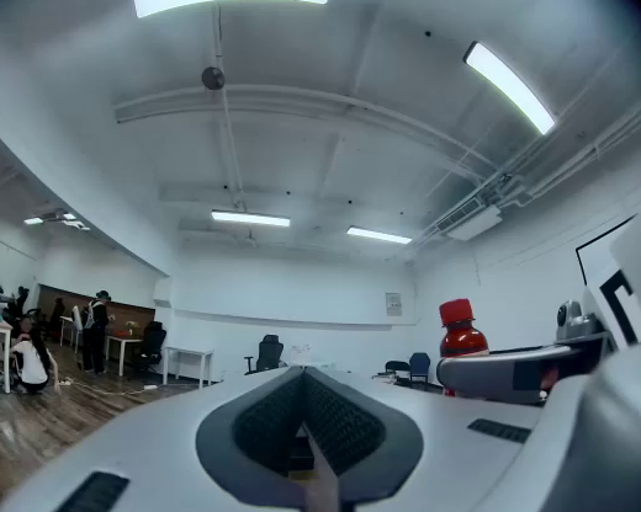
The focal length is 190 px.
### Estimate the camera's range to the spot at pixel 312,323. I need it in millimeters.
3979 mm.

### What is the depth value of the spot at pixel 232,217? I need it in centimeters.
280.0 cm.

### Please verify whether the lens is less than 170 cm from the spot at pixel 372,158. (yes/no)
No.

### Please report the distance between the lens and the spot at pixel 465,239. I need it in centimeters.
326.1 cm.

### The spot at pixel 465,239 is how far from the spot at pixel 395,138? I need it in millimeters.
2462 mm.

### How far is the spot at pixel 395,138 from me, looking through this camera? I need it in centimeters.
218.4 cm.

